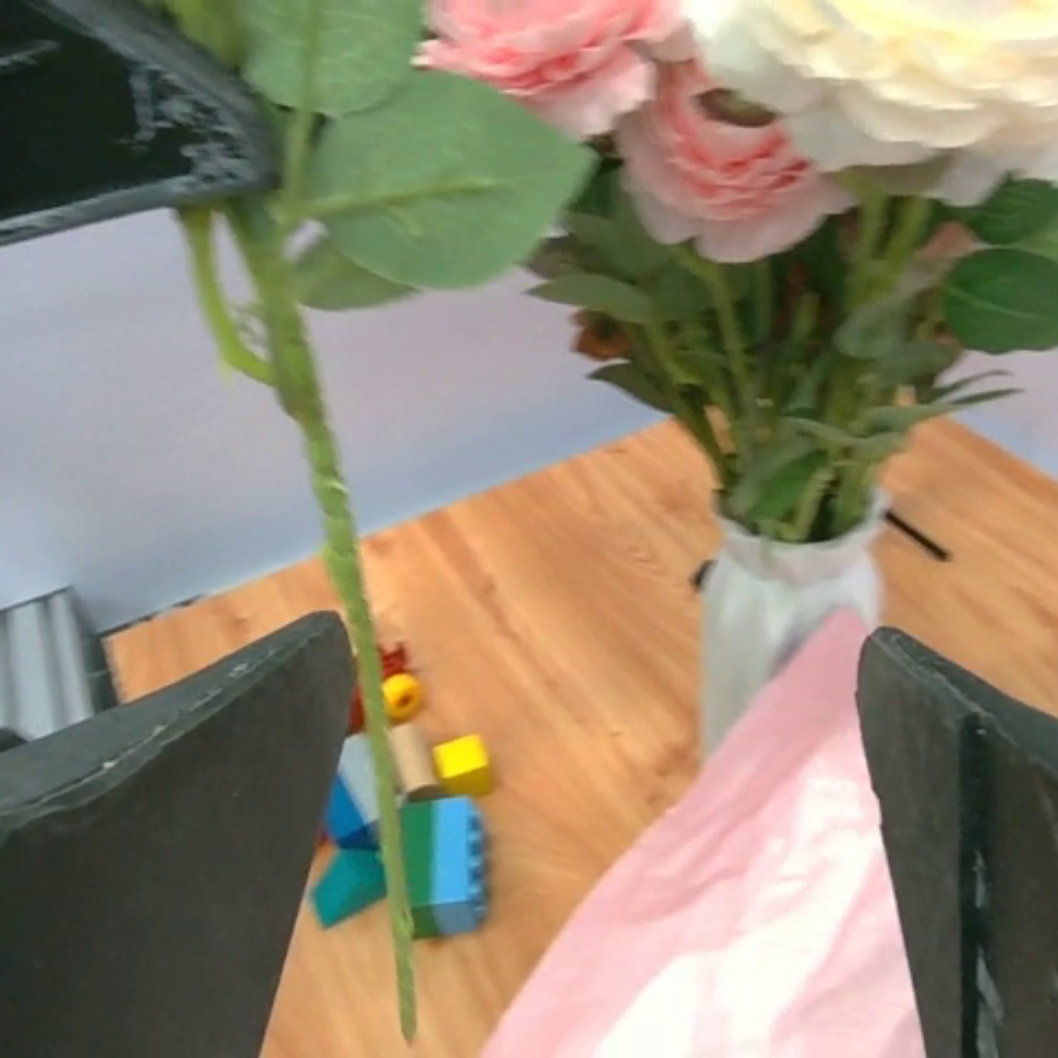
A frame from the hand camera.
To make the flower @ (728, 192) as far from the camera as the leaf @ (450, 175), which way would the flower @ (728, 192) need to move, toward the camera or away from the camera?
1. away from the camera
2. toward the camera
2
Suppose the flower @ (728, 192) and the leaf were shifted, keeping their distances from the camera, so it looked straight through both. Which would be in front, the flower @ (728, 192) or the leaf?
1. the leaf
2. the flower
1
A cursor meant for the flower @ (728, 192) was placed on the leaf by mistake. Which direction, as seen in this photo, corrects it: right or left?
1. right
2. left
1
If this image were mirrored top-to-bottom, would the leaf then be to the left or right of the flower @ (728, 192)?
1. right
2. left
2
